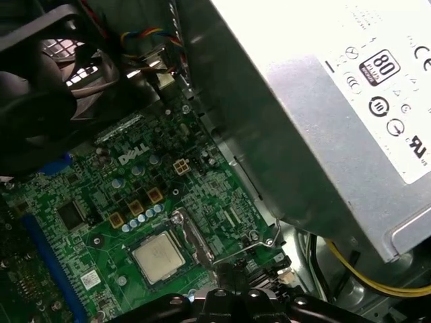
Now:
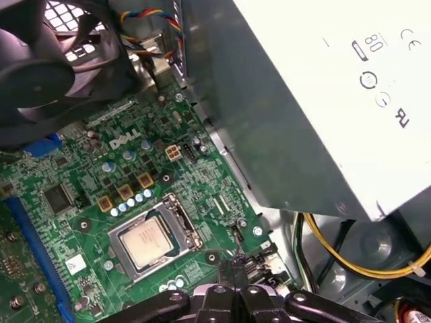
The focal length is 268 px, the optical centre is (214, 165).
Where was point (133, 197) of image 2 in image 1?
[144, 212]
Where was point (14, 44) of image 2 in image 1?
[14, 81]
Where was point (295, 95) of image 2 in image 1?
[298, 127]
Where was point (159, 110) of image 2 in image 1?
[166, 123]
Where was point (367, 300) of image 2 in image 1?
[388, 312]
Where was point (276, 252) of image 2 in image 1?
[290, 266]
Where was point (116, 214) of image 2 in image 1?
[127, 230]
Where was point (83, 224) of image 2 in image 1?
[96, 240]
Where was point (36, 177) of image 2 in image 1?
[49, 195]
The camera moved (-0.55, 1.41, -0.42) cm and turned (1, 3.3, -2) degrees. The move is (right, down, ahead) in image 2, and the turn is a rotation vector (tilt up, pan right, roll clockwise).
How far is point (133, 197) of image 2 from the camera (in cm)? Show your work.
Match in image 1: (144, 212)
Lens distortion: small
Corrected for the turn = (144, 212) rotated by (-1, -3.3, 2) degrees = (125, 215)
Shift in y = 215 - 197 = 18 px
Pixels from centre = 215 - 165 = 50 px
Depth = (focal length * move down - pixels from centre * move ahead) / shift = (268 * 1.41 - 50 * (-0.42)) / 18 = (377.88 - (-21)) / 18 = 398.88 / 18 = 22.2 cm
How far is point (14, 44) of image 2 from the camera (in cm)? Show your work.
Match in image 1: (14, 81)
Lens distortion: small
Corrected for the turn = (14, 81) rotated by (-1, -3.3, 2) degrees = (-7, 75)
Shift in y = 75 - 44 = 31 px
Pixels from centre = 75 - 165 = -90 px
Depth = (focal length * move down - pixels from centre * move ahead) / shift = (268 * 1.41 - (-90) * (-0.42)) / 31 = (377.88 - 37.8) / 31 = 340.08 / 31 = 11.0 cm
